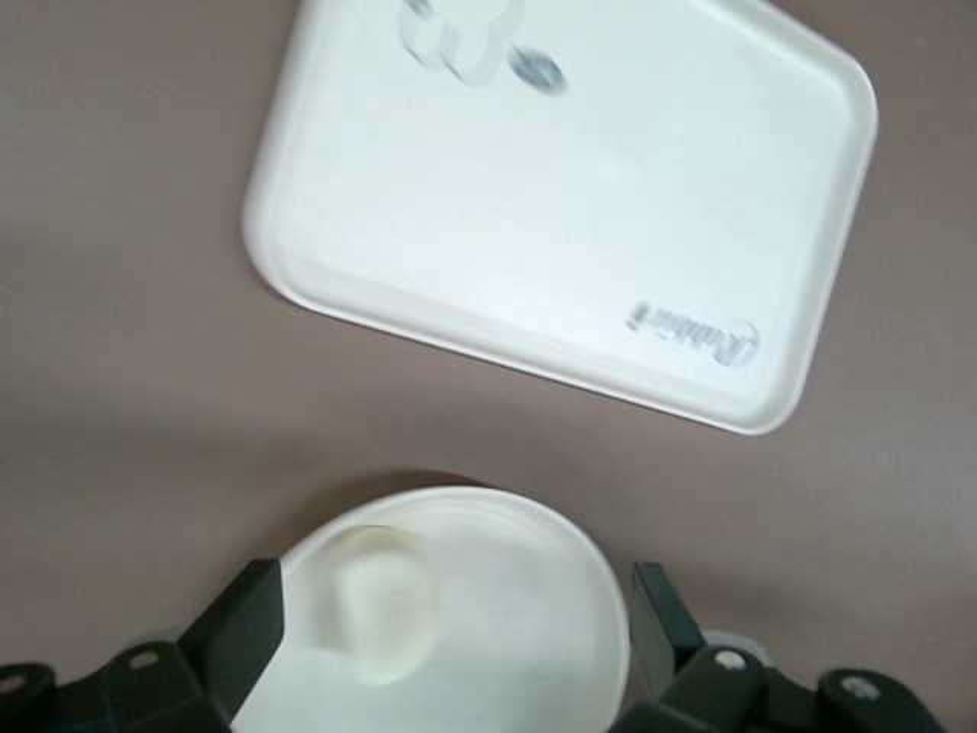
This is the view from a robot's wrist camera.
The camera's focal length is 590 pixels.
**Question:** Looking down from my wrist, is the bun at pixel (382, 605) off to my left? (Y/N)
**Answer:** Y.

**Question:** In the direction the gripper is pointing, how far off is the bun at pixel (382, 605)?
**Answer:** The gripper's remaining advance to be level with the bun at pixel (382, 605) is 10.0 centimetres.

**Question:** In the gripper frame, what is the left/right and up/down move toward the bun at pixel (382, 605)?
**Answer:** To line the gripper up with the bun at pixel (382, 605) in its own frame, it should move 4.0 centimetres left and 5.3 centimetres down.

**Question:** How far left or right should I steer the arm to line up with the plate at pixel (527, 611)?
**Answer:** Seen from the wrist camera, the plate at pixel (527, 611) is offset from the fingertips by 2.8 centimetres right.

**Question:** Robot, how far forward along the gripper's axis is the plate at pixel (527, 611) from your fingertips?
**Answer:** The fingertips would draw level with the plate at pixel (527, 611) after a forward move of 13.2 centimetres.

